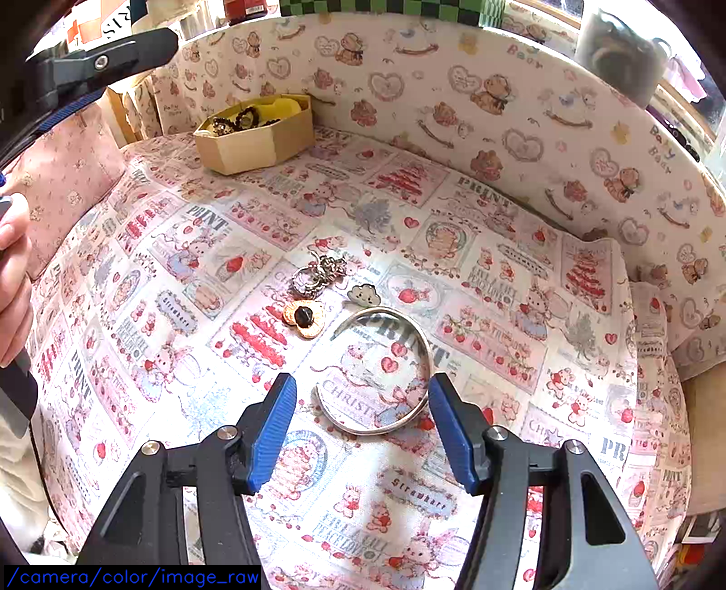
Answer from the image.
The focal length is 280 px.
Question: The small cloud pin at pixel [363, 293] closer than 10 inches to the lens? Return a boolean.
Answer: true

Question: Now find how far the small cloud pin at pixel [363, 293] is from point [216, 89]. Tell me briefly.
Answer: Estimated: 15 inches.

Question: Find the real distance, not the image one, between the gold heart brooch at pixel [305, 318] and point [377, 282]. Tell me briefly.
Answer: Somewhere around 2 inches.

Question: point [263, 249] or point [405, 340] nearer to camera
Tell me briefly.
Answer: Point [405, 340] is closer.

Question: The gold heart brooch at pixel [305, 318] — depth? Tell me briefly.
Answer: Its depth is about 6 inches.

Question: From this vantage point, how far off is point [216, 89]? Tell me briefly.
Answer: Around 11 inches.

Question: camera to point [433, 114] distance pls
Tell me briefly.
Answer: Depth: 8 inches.

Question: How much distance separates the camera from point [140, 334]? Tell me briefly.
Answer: It's 6 inches away.

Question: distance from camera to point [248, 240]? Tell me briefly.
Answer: Around 7 inches.

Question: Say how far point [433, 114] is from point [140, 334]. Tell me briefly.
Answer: 11 inches or so.

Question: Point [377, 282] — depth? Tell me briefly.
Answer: About 7 inches from the camera.

